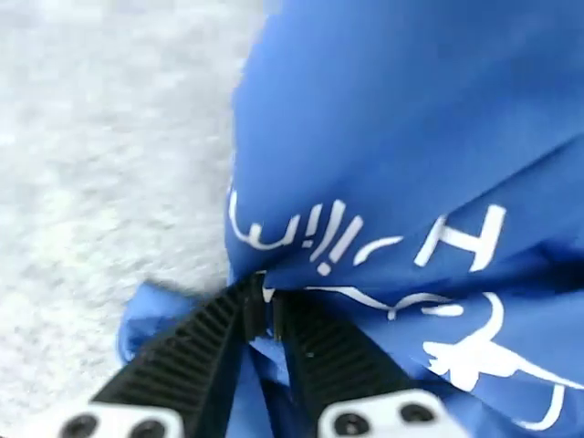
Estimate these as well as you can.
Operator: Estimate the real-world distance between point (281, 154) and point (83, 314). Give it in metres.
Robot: 0.093 metres
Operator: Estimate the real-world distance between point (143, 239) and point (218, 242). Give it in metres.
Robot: 0.022 metres
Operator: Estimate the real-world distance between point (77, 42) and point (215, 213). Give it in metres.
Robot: 0.053 metres
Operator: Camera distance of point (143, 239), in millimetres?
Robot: 123 millimetres
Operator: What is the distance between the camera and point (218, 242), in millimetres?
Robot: 124 millimetres
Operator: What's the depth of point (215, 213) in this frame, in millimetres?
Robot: 118 millimetres
